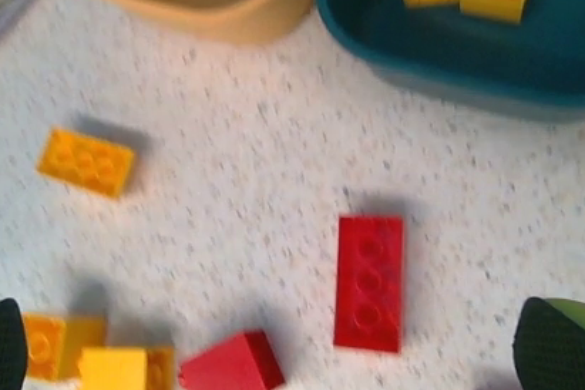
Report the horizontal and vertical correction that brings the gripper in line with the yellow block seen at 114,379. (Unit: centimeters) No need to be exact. Roughly 8 cm to the left and 17 cm down.
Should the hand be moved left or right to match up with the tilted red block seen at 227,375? left
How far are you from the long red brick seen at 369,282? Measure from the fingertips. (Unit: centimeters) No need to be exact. roughly 19 cm
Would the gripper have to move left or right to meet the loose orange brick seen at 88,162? Going by the photo, left.
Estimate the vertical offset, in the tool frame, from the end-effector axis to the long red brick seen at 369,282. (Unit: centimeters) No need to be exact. The TCP, moving up or down in the gripper's frame to center on the long red brick seen at 369,282, needs to go 12 cm down.
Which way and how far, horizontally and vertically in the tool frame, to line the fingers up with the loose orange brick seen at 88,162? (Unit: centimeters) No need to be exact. To center the loose orange brick seen at 88,162 on the tool axis, the gripper moves 11 cm to the left and 10 cm down.
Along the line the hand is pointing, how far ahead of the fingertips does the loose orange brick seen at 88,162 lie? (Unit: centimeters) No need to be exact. 23 cm forward.
